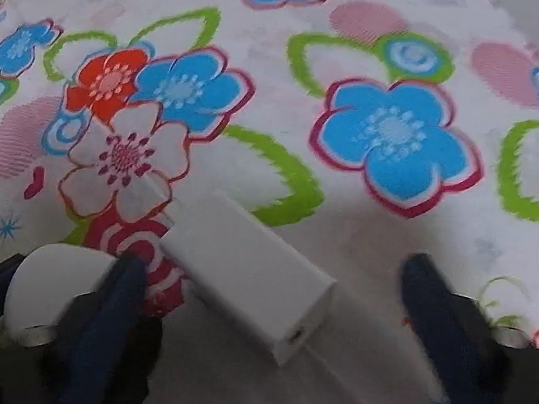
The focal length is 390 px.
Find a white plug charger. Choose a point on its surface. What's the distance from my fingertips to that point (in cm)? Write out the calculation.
Where the fingertips would meet: pixel (276, 262), depth ≈ 12.9 cm
White plug charger: pixel (258, 291), depth ≈ 9.6 cm
Ahead = object depth - fingertip depth = 9.6 - 12.9 = -3.3 cm
Right of the fingertips ≈ -0.5 cm
Down from the fingertips ≈ -0.2 cm
Distance = sqrt(ahead^2 + right^2 + down^2) = sqrt((-3.3)^2 + (-0.5)^2 + (-0.2)^2) = 3.3 cm
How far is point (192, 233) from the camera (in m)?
0.107
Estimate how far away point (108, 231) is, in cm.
15.0
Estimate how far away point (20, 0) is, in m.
0.330
